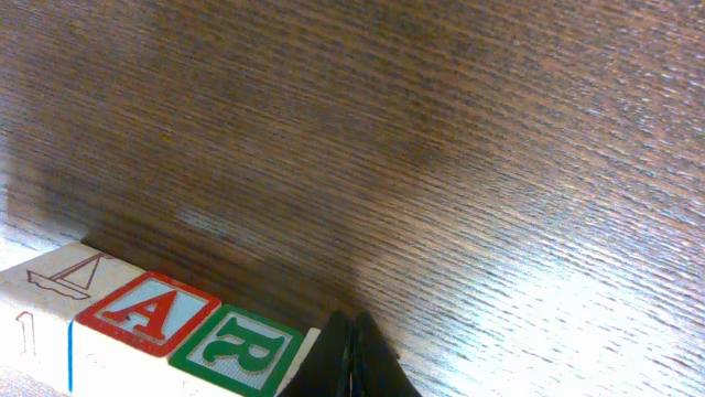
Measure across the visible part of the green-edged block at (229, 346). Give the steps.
Actual size: about 2.9 cm
Edges: (195, 332), (285, 370)
Size in pixels = sqrt((285 - 195)^2 + (370 - 332)^2) = 98 px
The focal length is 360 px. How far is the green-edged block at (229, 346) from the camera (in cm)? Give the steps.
Distance = focal length * actual size / size in pixels = 360 * 2.9 / 98 = 10.7 cm
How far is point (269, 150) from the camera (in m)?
0.103
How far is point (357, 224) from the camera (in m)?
0.102
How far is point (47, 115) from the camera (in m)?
0.118
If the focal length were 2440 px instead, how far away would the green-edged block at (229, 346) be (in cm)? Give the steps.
Distance = focal length * actual size / size in pixels = 2440 * 2.9 / 98 = 72.2 cm
